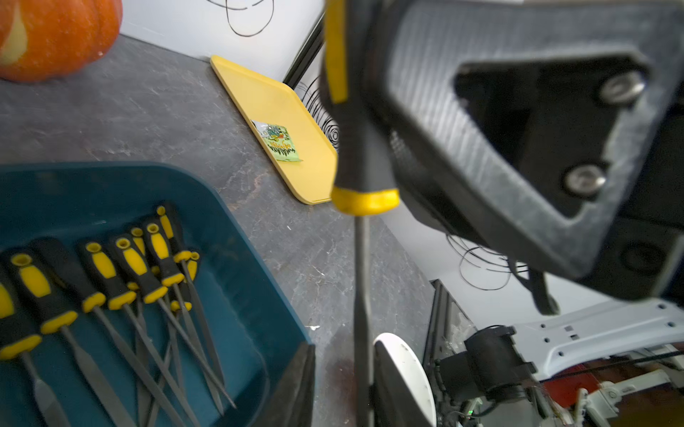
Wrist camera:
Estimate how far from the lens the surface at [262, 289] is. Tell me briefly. Roughly 242 millimeters.
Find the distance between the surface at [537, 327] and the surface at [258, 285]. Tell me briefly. 386 millimeters or so.
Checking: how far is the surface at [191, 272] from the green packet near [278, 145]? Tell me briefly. About 328 millimeters.
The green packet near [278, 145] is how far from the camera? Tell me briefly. Its depth is about 501 millimeters.
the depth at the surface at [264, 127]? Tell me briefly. That's 496 millimeters.
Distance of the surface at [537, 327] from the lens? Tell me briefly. Roughly 340 millimeters.
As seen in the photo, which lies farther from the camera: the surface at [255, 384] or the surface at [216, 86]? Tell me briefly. My answer is the surface at [216, 86].
